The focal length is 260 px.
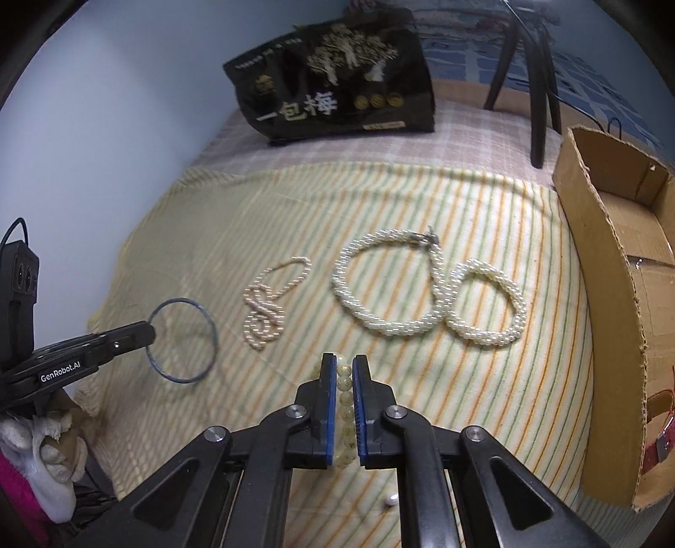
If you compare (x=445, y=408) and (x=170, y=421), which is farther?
(x=170, y=421)

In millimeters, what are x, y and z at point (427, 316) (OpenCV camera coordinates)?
(52, 14, 147)

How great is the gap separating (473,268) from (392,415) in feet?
0.39

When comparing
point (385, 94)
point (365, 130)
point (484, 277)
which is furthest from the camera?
point (365, 130)

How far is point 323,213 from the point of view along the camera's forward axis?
0.22m

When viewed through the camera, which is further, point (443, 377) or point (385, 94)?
point (385, 94)

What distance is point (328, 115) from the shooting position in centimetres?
25.3

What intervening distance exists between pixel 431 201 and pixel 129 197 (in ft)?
1.52

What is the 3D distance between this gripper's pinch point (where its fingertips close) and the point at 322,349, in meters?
0.04

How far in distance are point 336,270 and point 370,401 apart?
11.7 centimetres

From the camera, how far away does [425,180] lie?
20.2cm

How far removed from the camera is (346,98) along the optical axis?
22.9 cm

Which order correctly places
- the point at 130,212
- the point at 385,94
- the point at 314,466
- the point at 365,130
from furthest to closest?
the point at 130,212 → the point at 365,130 → the point at 385,94 → the point at 314,466

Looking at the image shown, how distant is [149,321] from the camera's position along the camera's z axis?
239 mm

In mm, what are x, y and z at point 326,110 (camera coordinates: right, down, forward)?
(-16, -212, 247)

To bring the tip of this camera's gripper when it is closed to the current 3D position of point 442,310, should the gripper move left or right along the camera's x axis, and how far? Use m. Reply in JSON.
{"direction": "right", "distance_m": 0.059}

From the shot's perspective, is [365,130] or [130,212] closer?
[365,130]

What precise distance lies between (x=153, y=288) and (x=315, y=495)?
284 mm

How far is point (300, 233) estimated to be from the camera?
218 millimetres

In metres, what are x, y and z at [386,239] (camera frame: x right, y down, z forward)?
(0.034, -0.039, 0.187)

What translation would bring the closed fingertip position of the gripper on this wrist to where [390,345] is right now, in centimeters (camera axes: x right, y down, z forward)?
(3.0, -0.4, 2.6)

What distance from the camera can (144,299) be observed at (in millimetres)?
259

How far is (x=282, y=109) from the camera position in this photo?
258 mm

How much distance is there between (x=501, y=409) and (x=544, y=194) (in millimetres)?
176

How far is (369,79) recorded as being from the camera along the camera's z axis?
0.20 meters

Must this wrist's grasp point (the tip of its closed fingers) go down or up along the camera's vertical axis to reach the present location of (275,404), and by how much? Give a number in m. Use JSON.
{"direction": "down", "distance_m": 0.039}

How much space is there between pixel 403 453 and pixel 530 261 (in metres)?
0.16
